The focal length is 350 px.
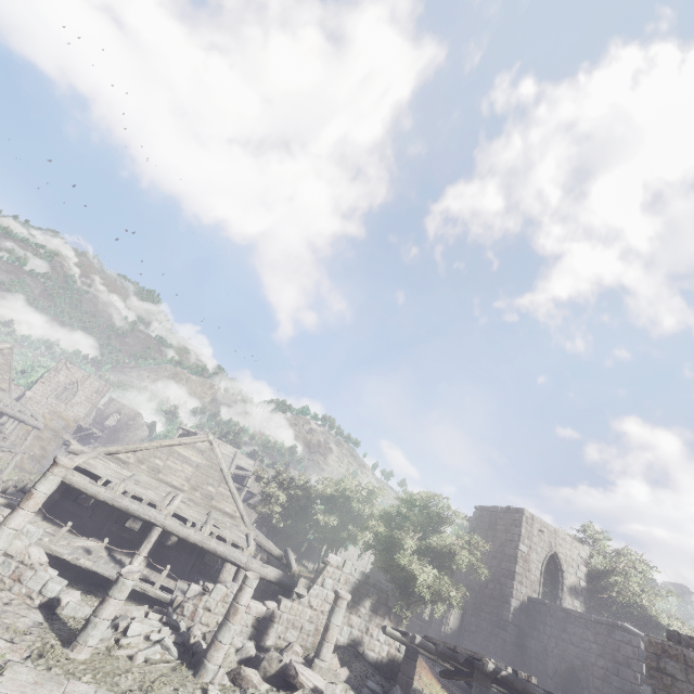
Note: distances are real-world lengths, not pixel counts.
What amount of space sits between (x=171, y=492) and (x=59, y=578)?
537cm

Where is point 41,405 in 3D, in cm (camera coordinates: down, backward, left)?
(654, -3909, 3439)

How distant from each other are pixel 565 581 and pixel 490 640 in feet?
20.3

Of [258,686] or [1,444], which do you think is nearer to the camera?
[258,686]

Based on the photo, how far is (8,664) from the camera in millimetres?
8008

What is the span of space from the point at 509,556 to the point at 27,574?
75.8 feet

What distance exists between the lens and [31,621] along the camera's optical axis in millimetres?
10094

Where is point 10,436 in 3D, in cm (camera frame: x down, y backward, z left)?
(728, -2825, 2741)

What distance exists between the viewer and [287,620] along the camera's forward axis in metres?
13.8

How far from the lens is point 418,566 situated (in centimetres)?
1448

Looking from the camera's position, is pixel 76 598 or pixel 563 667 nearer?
pixel 76 598

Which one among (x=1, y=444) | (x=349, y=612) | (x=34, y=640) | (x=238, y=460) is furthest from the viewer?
(x=238, y=460)

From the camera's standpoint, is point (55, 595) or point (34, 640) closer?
point (34, 640)

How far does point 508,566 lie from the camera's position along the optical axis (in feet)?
68.1

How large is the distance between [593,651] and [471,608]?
6698 mm

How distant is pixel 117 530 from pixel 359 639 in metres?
11.7

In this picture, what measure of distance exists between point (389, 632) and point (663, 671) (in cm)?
826

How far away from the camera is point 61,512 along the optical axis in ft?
50.6

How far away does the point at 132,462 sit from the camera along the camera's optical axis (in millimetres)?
17438

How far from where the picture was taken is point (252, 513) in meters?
23.6

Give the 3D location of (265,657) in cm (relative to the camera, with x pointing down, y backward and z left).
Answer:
(990, -1106, 261)

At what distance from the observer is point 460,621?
22.5 metres

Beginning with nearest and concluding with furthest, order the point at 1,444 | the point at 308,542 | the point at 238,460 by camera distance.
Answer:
the point at 1,444 → the point at 238,460 → the point at 308,542
